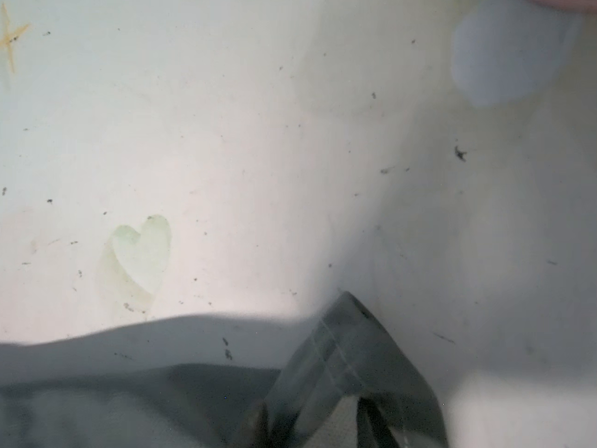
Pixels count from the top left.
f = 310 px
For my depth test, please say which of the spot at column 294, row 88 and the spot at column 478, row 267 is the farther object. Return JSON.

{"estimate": "spot at column 294, row 88"}

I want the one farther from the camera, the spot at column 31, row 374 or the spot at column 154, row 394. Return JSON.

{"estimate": "spot at column 31, row 374"}

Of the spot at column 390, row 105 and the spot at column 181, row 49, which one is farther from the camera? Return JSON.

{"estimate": "spot at column 181, row 49"}

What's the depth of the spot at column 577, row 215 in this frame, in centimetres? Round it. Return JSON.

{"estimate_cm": 9}

